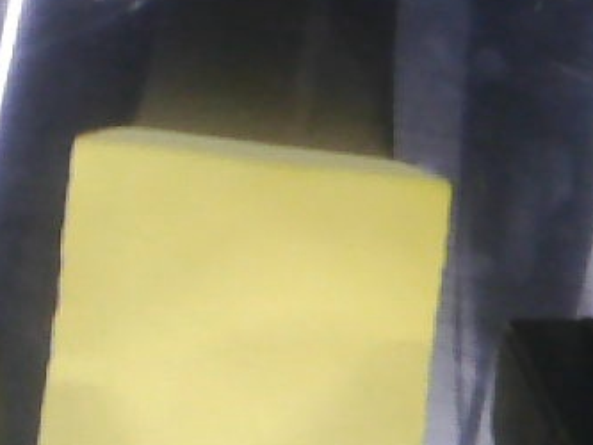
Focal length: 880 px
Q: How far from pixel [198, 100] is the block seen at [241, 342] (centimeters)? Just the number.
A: 7.3
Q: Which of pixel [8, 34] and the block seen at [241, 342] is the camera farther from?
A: pixel [8, 34]
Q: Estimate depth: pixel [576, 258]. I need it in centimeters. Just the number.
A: 20.3
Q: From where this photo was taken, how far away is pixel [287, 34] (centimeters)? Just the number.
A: 19.2
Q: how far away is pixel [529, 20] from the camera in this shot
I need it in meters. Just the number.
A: 0.194
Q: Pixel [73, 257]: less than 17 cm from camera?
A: yes
